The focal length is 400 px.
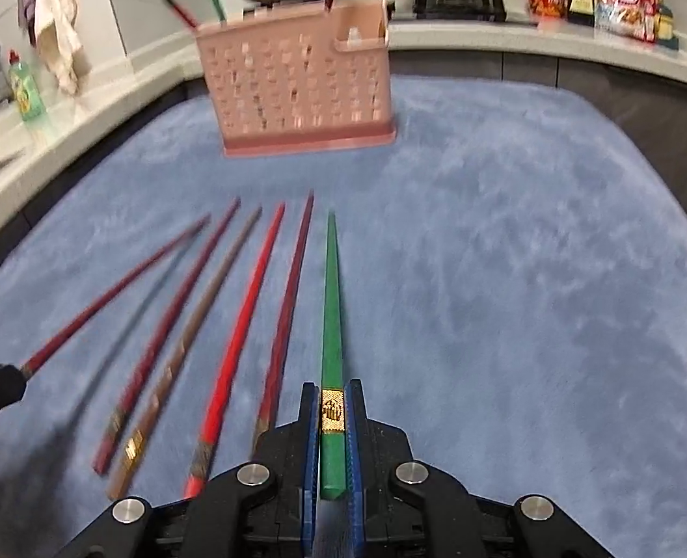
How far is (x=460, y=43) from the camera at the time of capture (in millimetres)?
653

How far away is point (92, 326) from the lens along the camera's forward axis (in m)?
0.243

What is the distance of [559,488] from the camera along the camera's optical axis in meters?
0.140

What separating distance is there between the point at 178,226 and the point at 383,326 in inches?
7.93

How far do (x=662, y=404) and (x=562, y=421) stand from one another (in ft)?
0.213

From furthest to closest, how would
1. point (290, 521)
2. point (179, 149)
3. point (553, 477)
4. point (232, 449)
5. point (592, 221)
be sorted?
point (179, 149) → point (592, 221) → point (232, 449) → point (553, 477) → point (290, 521)

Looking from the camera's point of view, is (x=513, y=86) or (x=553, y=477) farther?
(x=513, y=86)

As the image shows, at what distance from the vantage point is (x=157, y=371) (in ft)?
0.690

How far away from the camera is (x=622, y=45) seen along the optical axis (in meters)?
0.605

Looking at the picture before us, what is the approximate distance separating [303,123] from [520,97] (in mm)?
315

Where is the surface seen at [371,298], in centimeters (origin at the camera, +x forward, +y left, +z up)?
(23.5, -1.7, -1.1)

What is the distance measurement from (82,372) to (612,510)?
30.2 centimetres

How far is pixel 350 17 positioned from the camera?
35.2 cm

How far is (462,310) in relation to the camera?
220 millimetres

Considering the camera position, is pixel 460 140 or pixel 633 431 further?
pixel 460 140

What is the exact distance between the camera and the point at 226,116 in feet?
1.257

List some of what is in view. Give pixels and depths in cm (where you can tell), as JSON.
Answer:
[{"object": "green chopstick", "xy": [331, 309]}, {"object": "pink perforated holder", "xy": [299, 86], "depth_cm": 35.2}]

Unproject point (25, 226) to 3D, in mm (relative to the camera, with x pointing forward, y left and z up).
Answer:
(427, 439, 79)
